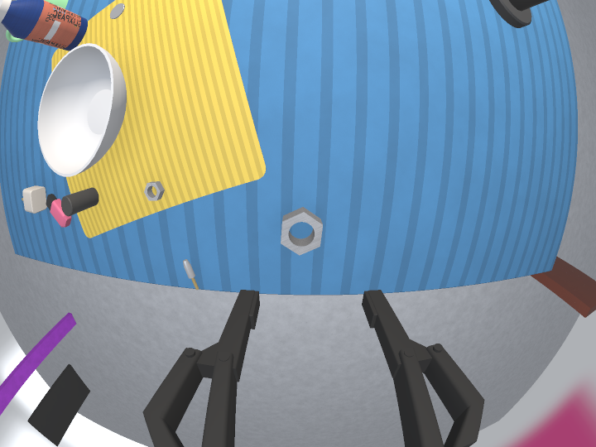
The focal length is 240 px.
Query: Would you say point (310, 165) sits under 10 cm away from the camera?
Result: no
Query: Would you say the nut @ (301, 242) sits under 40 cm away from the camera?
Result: yes
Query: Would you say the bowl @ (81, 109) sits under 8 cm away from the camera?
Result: no
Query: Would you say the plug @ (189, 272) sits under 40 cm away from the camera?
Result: yes
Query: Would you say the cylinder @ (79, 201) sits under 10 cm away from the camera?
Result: no
